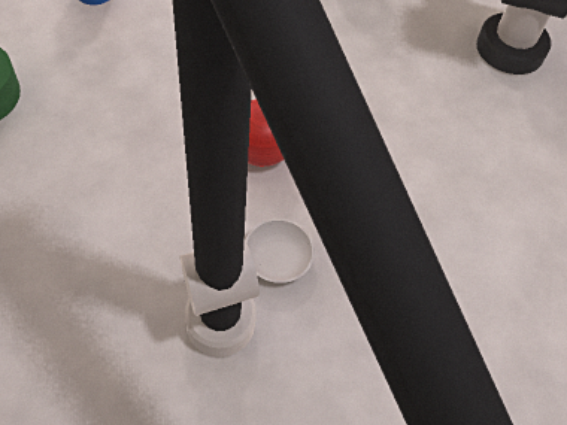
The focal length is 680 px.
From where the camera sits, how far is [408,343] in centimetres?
29.3

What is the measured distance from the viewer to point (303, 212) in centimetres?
82.2

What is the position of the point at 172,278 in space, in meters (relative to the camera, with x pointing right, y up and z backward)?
(-0.124, -0.072, -0.769)

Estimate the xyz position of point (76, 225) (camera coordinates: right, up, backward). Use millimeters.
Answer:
(-241, -15, -794)

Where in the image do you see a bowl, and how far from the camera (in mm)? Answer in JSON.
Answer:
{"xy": [281, 249], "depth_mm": 791}

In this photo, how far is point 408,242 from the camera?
288mm

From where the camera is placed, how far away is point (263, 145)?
0.792 meters

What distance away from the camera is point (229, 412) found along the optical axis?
70.3 cm

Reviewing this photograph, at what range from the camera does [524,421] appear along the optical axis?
71.8 cm

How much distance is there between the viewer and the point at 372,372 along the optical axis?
28.84 inches

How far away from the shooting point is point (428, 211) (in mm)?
834
